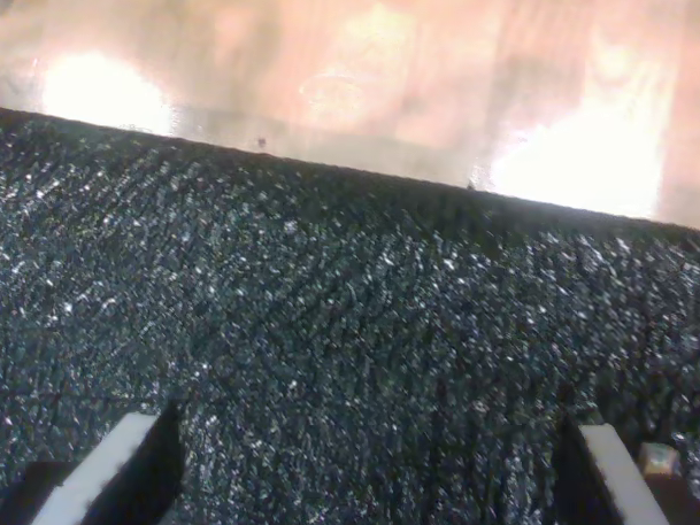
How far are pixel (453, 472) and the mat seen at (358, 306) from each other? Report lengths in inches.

2.8 in

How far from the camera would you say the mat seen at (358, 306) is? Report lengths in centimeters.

26.8 cm

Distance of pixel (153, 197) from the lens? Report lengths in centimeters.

28.7 cm

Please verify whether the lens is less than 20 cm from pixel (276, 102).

no

